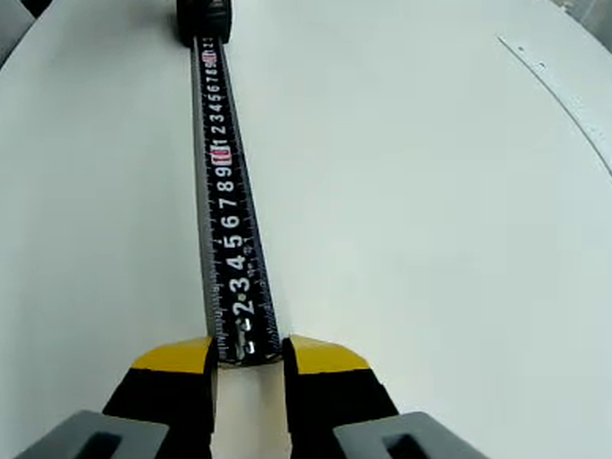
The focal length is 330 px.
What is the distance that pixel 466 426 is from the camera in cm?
12.7

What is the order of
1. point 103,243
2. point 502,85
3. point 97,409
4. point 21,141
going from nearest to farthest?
1. point 97,409
2. point 103,243
3. point 21,141
4. point 502,85

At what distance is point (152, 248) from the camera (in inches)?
5.84

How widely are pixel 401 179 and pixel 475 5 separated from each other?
42.6 cm

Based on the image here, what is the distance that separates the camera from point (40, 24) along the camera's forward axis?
0.251 metres

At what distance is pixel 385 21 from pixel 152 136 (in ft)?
0.877

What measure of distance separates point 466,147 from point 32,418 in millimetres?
297

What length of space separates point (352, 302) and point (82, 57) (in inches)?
11.41

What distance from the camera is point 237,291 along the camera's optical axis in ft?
0.415

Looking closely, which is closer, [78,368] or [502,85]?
[78,368]

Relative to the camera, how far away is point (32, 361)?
109mm

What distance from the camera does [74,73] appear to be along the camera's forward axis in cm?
20.6

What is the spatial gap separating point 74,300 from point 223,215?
0.275 ft

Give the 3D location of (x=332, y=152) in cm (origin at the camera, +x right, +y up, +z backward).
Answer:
(1.6, 4.5, -19.2)

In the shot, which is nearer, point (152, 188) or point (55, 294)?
point (55, 294)

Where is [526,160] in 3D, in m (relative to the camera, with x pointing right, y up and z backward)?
(0.176, 0.045, -0.218)

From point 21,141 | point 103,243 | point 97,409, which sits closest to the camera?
point 97,409

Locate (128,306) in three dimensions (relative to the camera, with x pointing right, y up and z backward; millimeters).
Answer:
(-78, -37, -133)

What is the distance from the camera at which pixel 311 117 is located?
205mm

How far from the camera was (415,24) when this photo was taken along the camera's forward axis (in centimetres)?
30.4

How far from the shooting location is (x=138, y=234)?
0.495ft

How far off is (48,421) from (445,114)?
0.305 metres

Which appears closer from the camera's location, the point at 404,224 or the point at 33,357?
the point at 33,357
